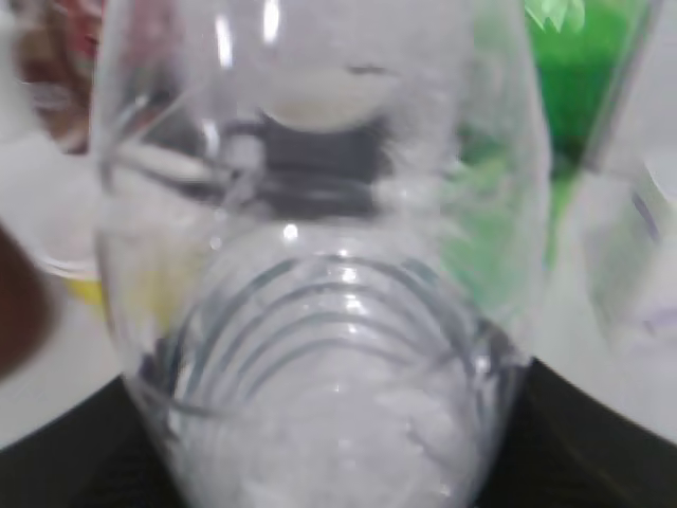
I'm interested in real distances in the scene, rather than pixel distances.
Pixel (88,330) and pixel (557,94) are 0.265 metres apart.
Of pixel (655,431) and pixel (88,330), the shallower in depth is pixel (655,431).
The camera depth at pixel (73,201) is 0.260 metres.
The camera's distance to pixel (97,286) comes out to 0.223 metres.
Pixel (557,94) appears at a camera distance of 0.202 metres.
The camera's distance to pixel (628,149) comes out to 0.355 metres.
